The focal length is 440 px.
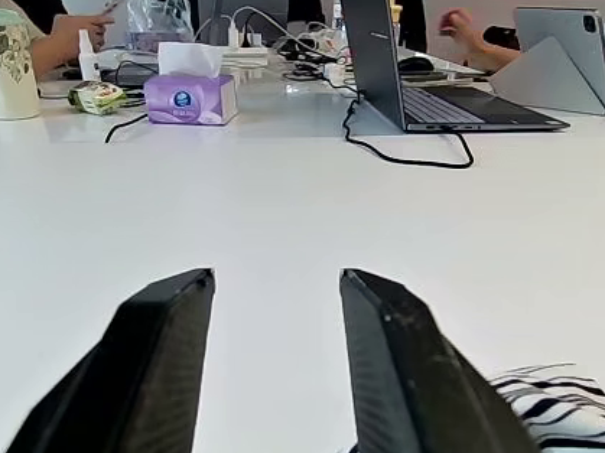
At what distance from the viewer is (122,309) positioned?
7.3 cm

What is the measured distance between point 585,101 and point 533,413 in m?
0.876

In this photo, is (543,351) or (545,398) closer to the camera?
(545,398)

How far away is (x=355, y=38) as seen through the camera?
0.794 metres

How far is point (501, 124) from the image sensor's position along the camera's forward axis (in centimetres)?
69.3

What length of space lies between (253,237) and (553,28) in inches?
31.24

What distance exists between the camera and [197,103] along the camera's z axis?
0.674m

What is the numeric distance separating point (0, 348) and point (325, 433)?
185 millimetres

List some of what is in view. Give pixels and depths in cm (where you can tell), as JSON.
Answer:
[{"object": "trailing cable", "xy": [418, 163]}, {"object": "tissue box", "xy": [194, 94], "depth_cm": 66.9}, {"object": "cup", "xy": [6, 62], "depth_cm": 64.4}]

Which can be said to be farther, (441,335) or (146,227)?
(146,227)

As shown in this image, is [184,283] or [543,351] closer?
[184,283]

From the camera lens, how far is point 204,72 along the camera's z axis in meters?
0.696

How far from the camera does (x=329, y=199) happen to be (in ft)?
1.405

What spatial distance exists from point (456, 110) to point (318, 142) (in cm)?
30.3

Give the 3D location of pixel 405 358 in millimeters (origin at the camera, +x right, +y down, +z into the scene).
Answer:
(15, 19, 63)

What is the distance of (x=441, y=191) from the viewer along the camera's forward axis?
0.453 m

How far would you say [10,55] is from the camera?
0.644 m

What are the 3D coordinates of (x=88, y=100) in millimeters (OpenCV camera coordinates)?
(-348, -204, 723)
